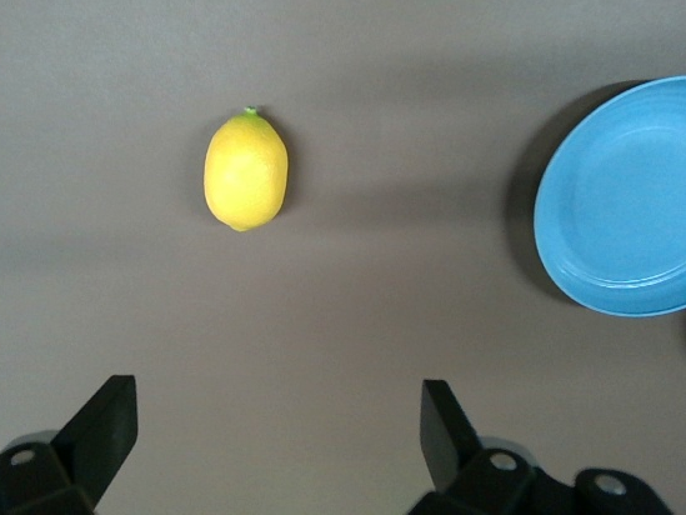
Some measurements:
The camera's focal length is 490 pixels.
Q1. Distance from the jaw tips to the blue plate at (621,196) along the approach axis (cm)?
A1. Roughly 23.8 centimetres.

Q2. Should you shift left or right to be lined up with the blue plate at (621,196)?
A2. Right.

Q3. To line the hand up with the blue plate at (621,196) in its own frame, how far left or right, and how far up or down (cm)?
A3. Right: 26.6 centimetres / up: 6.1 centimetres.

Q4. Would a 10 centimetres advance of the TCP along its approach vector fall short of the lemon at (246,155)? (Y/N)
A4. Y.

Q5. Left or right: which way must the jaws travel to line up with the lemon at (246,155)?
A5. Left.

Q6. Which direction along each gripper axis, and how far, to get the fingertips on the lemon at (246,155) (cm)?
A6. Left: 3.4 centimetres / up: 9.2 centimetres / forward: 18.4 centimetres.

